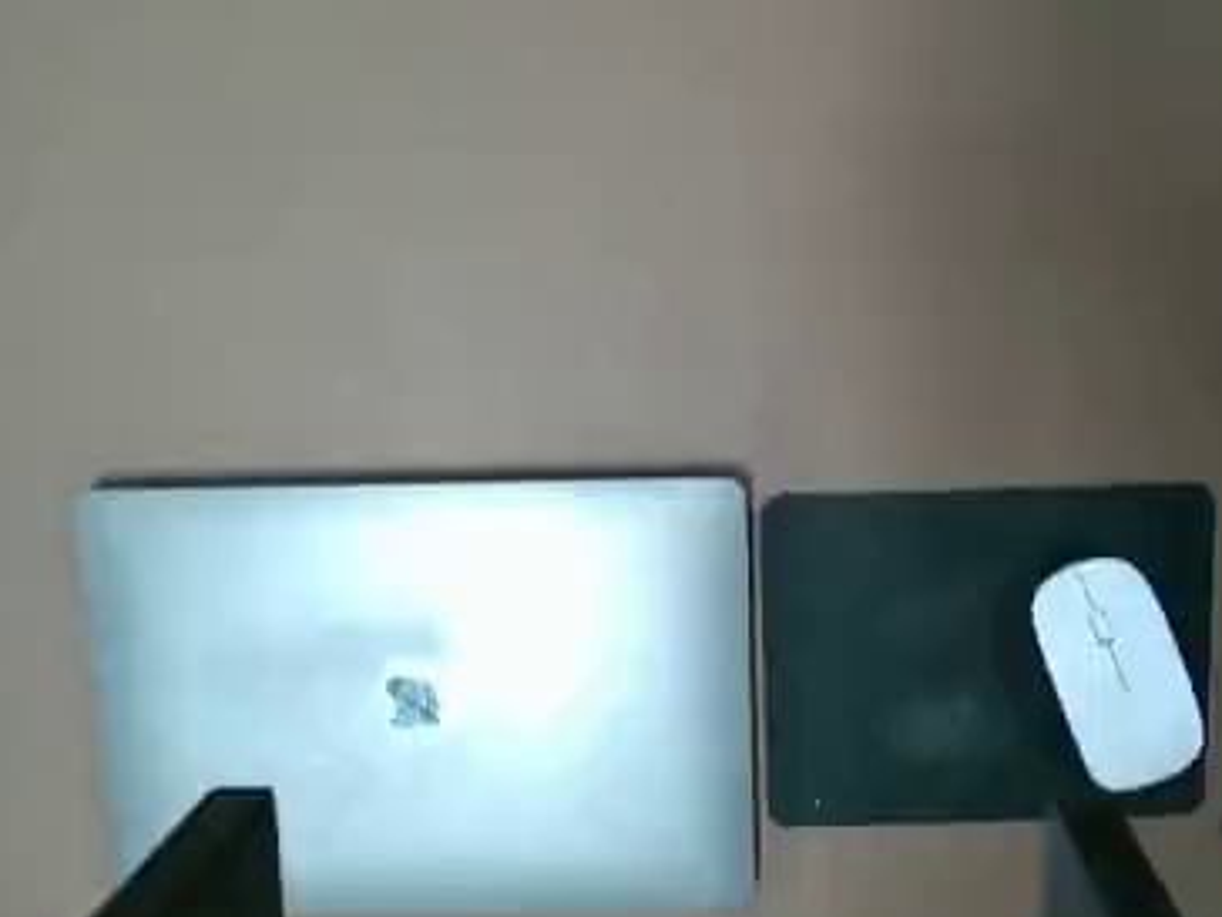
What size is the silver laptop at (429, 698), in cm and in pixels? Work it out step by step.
Physical span ~ 30.3 cm
Edge pixels: (101, 703), (749, 695)
Apparent span = sqrt((749 - 101)**2 + (703 - 695)**2) = 648 px
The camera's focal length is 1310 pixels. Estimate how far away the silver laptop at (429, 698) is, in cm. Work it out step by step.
Depth = focal length * physical span / apparent span = 1310 * 30.3 / 648 = 61.3 cm
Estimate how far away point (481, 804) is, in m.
0.612
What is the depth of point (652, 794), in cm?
61.2
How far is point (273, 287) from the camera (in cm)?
58.0
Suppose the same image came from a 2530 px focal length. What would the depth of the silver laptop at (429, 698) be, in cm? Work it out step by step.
Depth = focal length * physical span / apparent span = 2530 * 30.3 / 648 = 118.3 cm
